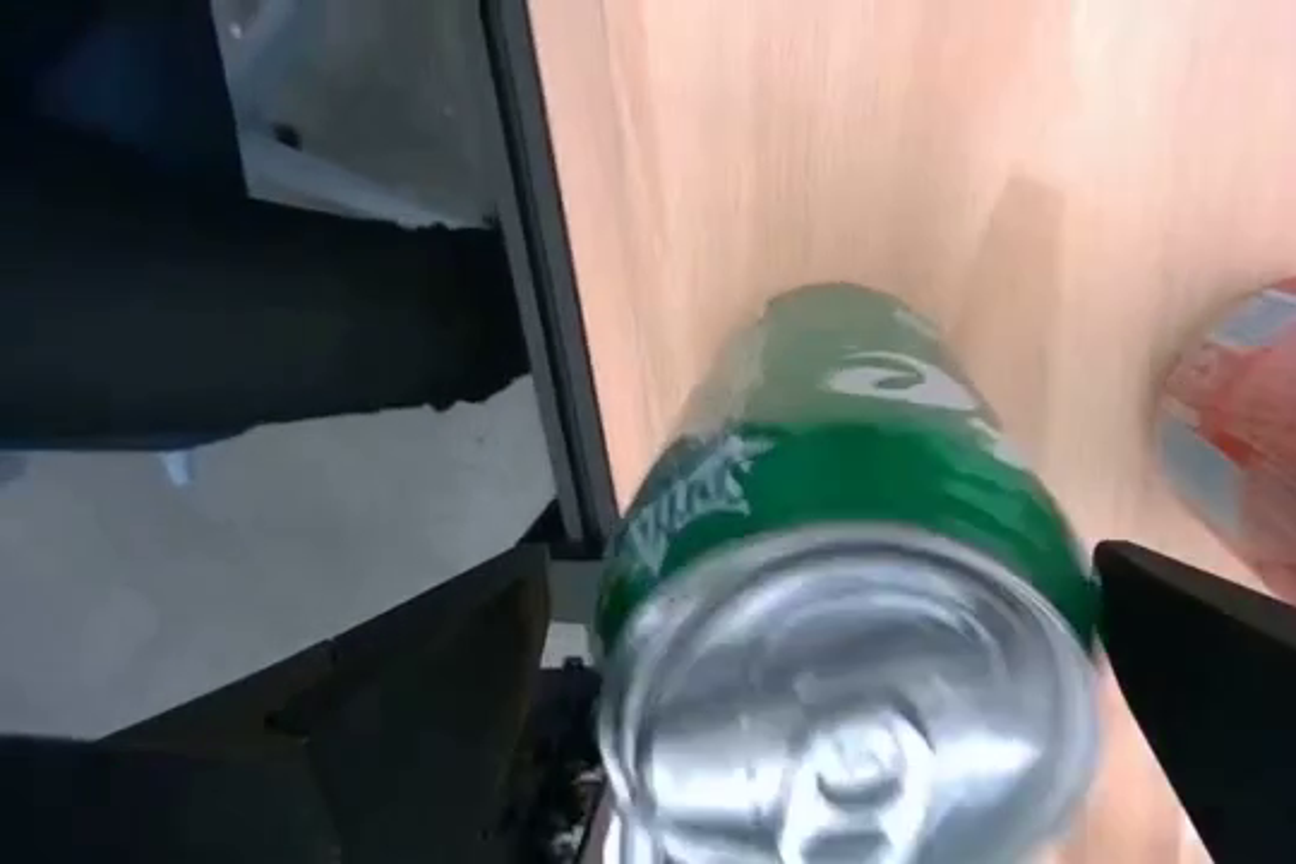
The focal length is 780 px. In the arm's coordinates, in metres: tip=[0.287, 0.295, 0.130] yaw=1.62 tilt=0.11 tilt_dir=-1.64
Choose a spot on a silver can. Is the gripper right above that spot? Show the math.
Silver can: pixel (850, 711)
Going straight down, the gripper lands at: (831, 569)
Offset right in the picture ≈ 0.003 m
Offset up in the picture ≈ -0.002 m
Picture right, in the arm's axes = (cos(yaw), sin(yaw)) = (cos(1.62), sin(1.62)) = (-0.049, 0.999)
Picture up, in the arm's axes = (-sin(yaw), cos(yaw)) = (-0.999, -0.049)
Move = offset right × picture right + offset up × picture up = 0.003 × (-0.049, 0.999) + (-0.002) × (-0.999, -0.049) = (0.002, 0.003) m
Target = tip + move = (0.287, 0.295) + (0.002, 0.003) = (0.289, 0.298) m
Length of the move = √(0.002² + 0.003²) = 0.004 m
Lined up (within 0.02 m)? 0.004 < 0.02, so yes
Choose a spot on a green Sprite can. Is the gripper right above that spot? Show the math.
Green Sprite can: pixel (850, 596)
Going straight down, the gripper lands at: (831, 569)
Offset right in the picture ≈ 0.003 m
Offset up in the picture ≈ 0.011 m (measured in the arm's xy plane; from this camera angle, the point appears below the landing spot)
Picture right, in the arm's axes = (cos(yaw), sin(yaw)) = (cos(1.62), sin(1.62)) = (-0.049, 0.999)
Picture up, in the arm's axes = (-sin(yaw), cos(yaw)) = (-0.999, -0.049)
Move = offset right × picture right + offset up × picture up = 0.003 × (-0.049, 0.999) + 0.011 × (-0.999, -0.049) = (-0.011, 0.002) m
Target = tip + move = (0.287, 0.295) + (-0.011, 0.002) = (0.276, 0.297) m
Length of the move = √((-0.011)² + 0.002²) = 0.011 m
Lined up (within 0.02 m)? 0.011 < 0.02, so yes
